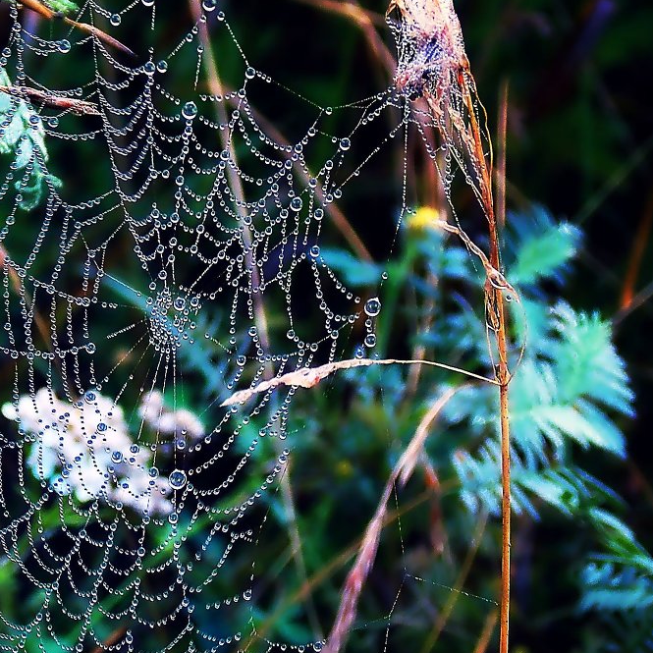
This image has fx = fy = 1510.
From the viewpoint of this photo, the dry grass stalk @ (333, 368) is 13 in away.
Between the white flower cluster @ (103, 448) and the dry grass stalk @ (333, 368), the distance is 5 in.
